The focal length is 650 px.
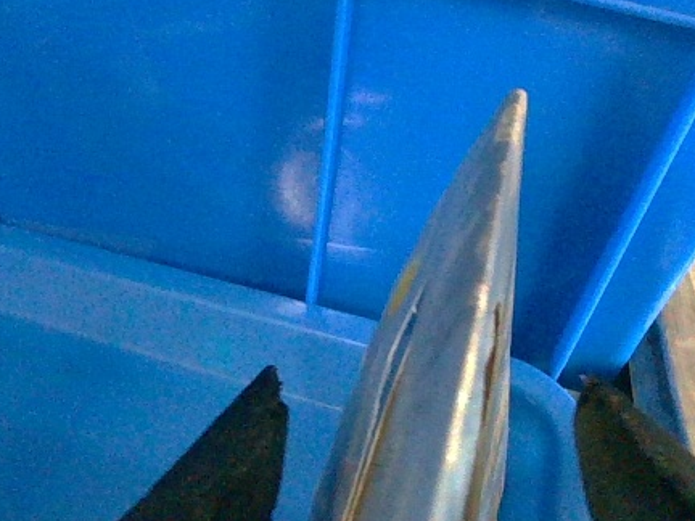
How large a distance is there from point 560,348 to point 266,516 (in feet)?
0.553

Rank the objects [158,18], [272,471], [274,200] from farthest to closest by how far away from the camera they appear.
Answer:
[274,200]
[158,18]
[272,471]

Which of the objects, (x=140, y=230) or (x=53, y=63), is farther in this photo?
(x=140, y=230)

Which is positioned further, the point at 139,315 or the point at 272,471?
the point at 139,315

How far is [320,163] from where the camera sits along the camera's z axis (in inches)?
8.34

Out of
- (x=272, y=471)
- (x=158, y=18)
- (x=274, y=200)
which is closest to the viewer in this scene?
(x=272, y=471)

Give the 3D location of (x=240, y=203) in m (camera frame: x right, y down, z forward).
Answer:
(-0.038, -0.021, 0.235)

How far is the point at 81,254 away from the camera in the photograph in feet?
0.868

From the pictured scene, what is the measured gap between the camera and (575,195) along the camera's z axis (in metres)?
0.201

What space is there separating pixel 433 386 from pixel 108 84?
0.185 metres

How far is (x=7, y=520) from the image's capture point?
0.213 metres

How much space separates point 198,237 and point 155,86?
6.2 cm

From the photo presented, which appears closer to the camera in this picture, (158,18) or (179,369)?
(158,18)

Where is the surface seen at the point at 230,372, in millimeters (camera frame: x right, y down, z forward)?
(-45, 44, 256)

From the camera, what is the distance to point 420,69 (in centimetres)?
18.4

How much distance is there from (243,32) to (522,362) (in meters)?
0.148

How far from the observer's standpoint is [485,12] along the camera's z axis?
0.555 feet

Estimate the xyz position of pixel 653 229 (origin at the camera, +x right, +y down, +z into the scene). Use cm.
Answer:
(9.9, -1.0, 20.3)

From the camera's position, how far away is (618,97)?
0.583 ft

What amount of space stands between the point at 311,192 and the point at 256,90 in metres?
0.040

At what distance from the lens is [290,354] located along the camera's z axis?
9.74 inches

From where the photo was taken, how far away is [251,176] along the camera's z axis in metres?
0.226
